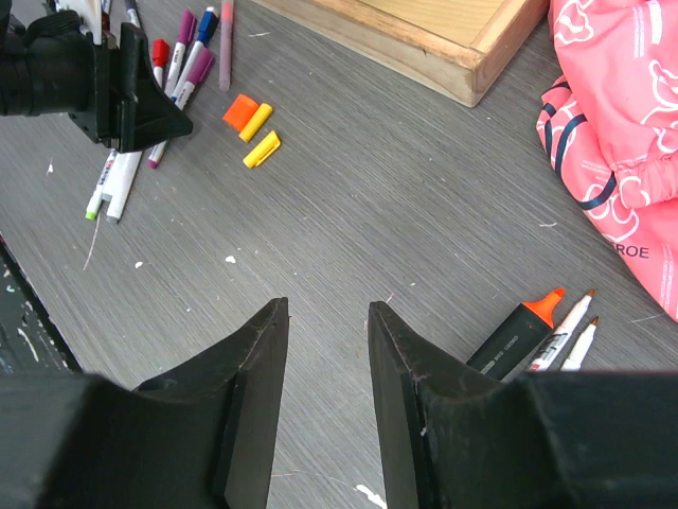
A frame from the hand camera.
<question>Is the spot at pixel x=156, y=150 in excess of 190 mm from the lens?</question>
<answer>Yes</answer>
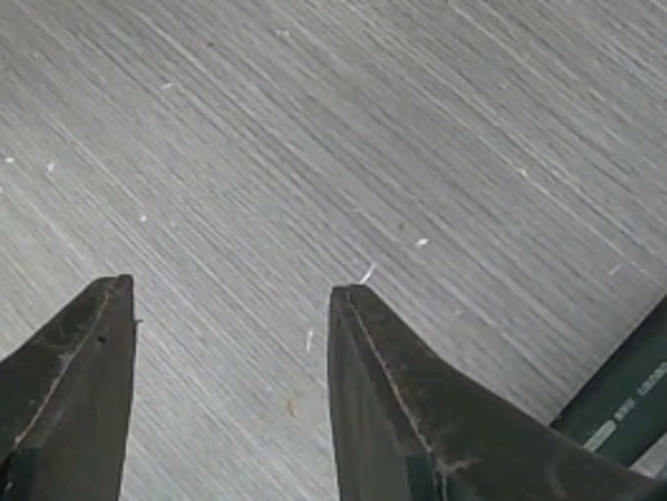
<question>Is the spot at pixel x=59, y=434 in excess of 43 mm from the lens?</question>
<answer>Yes</answer>
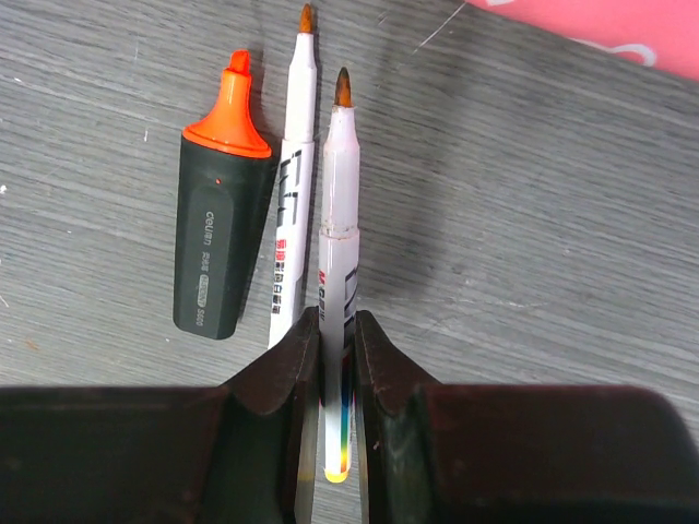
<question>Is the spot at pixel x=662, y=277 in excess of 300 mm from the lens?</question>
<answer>No</answer>
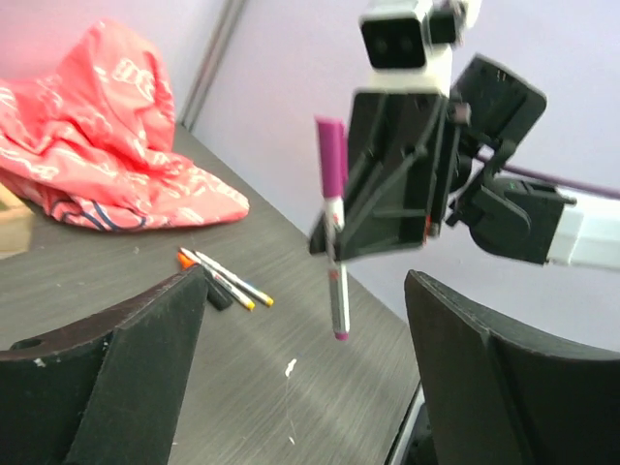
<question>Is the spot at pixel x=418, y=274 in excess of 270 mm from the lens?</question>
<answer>No</answer>
